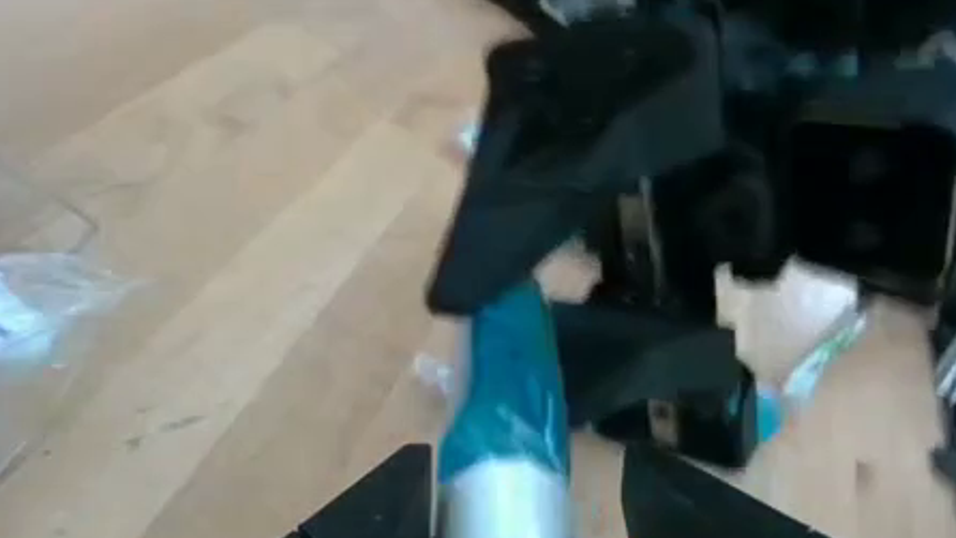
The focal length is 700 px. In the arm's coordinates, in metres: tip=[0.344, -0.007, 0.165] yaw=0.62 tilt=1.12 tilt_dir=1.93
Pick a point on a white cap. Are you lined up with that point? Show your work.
White cap: pixel (504, 536)
Where the gripper would land if lowered vertically: (524, 466)
Offset right in the image ≈ -0.007 m
Offset up in the image ≈ -0.015 m
Image right, in the arm's axes = (cos(yaw), sin(yaw)) = (cos(0.62), sin(0.62)) = (0.814, 0.581)
Image up, in the arm's axes = (-sin(yaw), cos(yaw)) = (-0.581, 0.814)
Move = offset right · image right + offset up · image up = -0.007 · (0.814, 0.581) + (-0.015) · (-0.581, 0.814) = (0.003, -0.016) m
Target = tip + move = (0.344, -0.007) + (0.003, -0.016) = (0.347, -0.023) m
Distance to move = √(0.003² + (-0.016)²) = 0.016 m
Lined up (within 0.02 m)? 0.016 < 0.02, so yes
